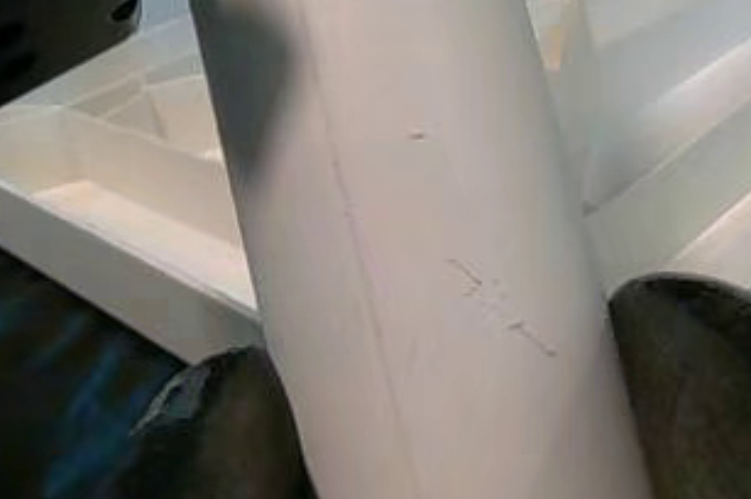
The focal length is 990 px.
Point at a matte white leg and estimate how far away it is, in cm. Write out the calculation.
Position in the image: (426, 284)
Endpoints: (262, 312), (580, 223)
Apparent size = sqrt((580 - 262)**2 + (312 - 223)**2) = 330 px
Actual size ~ 3.1 cm
Depth = focal length * actual size / apparent size = 990 * 3.1 / 330 = 9.3 cm
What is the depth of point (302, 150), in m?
0.090
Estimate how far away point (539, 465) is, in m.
0.083
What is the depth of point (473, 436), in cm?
8.3
